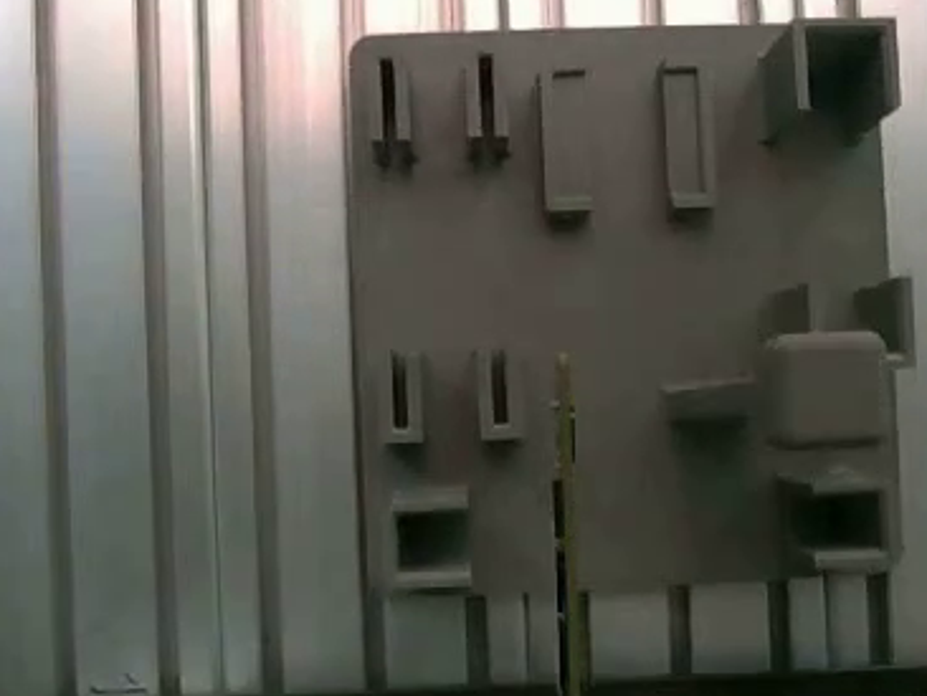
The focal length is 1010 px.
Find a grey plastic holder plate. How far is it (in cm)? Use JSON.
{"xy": [578, 193], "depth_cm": 37.9}
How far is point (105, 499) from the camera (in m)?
0.39
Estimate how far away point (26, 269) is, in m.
0.39
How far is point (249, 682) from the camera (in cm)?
38.5
